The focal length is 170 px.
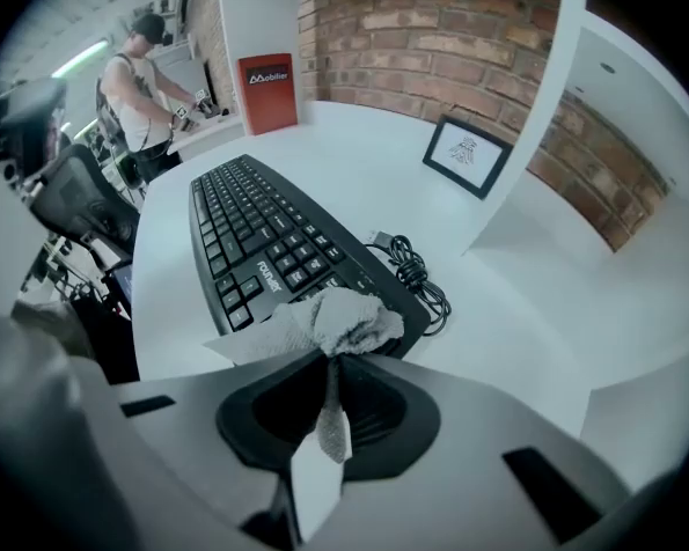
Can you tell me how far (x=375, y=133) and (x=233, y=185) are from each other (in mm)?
380

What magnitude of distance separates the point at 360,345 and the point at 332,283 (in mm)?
58

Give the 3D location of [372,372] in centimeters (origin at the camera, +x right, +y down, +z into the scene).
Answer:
(1.3, 4.6, 7.7)

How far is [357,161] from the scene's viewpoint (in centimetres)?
31.2

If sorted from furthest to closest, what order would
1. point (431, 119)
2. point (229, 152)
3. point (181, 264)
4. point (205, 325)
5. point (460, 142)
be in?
point (229, 152)
point (431, 119)
point (460, 142)
point (181, 264)
point (205, 325)

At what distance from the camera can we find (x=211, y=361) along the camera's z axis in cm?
12.2

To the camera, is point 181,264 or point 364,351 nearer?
point 364,351

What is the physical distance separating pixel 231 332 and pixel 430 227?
0.250 metres

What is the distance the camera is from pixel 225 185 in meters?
0.229

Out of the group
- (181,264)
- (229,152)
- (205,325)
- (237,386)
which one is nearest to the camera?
(237,386)

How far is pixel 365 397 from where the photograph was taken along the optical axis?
7.9 cm

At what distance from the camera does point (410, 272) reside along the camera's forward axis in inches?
5.95

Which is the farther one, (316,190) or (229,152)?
(229,152)

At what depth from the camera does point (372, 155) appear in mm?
334

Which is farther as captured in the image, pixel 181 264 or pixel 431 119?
pixel 431 119

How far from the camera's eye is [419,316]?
0.130m

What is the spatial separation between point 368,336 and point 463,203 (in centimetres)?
28.9

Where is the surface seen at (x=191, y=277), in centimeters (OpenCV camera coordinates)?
(-17.7, 0.4, 16.3)

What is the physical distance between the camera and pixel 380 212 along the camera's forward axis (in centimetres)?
22.6

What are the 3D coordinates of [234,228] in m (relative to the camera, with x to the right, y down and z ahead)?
(-0.126, -0.053, 0.176)

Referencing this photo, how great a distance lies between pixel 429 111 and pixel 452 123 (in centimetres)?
13.5

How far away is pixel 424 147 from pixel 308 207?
1.077 ft

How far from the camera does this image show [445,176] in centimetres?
30.1
